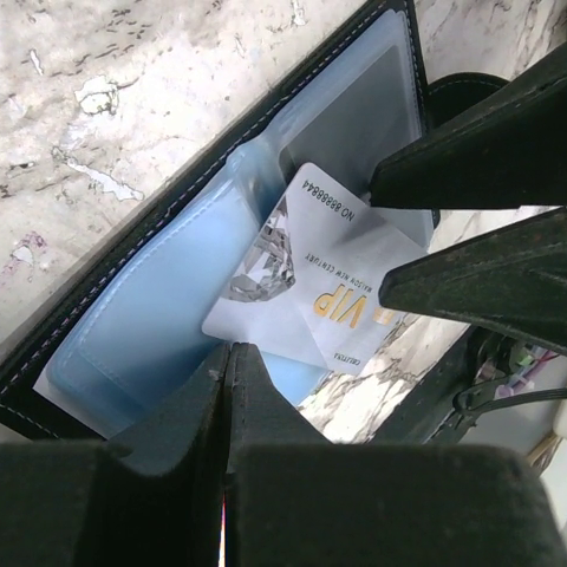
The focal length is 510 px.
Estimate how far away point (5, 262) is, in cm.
10.2
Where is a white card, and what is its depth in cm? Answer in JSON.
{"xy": [298, 306], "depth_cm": 15.5}
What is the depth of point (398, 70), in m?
0.153
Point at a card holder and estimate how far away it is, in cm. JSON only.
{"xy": [113, 333], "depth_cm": 12.0}
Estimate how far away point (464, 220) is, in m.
0.247
